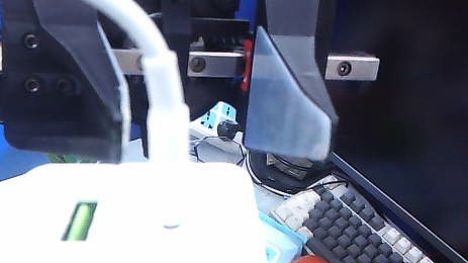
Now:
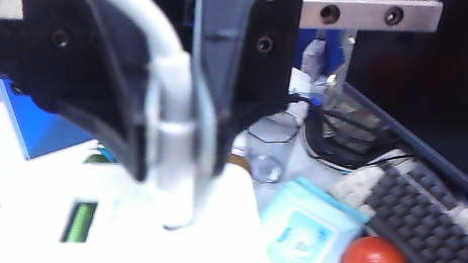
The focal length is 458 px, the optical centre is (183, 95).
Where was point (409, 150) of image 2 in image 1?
[342, 175]
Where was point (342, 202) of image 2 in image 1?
[283, 225]
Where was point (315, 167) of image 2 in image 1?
[259, 192]
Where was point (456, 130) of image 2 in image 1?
[380, 156]
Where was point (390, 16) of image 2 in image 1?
moved
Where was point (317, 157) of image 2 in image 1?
[261, 183]
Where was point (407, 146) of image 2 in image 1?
[340, 171]
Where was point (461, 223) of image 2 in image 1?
[388, 241]
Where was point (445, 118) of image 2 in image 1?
[370, 146]
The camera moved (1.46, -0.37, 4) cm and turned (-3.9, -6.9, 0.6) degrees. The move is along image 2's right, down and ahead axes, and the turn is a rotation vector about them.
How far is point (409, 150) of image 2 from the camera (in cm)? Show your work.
Same point in image 1: (342, 175)
Lens distortion: small
Without the rotation = (342, 175) rotated by (3.9, 6.9, -0.6) degrees = (406, 144)
Parallax in y = 144 - 150 = -6 px, too small to triangulate
Estimated depth ≈ 71.4 cm
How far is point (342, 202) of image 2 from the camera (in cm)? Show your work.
Same point in image 1: (283, 225)
Lens distortion: small
Without the rotation = (283, 225) rotated by (3.9, 6.9, -0.6) degrees = (342, 194)
Parallax in y = 194 - 202 = -8 px, too small to triangulate
Estimated depth ≈ 66.4 cm
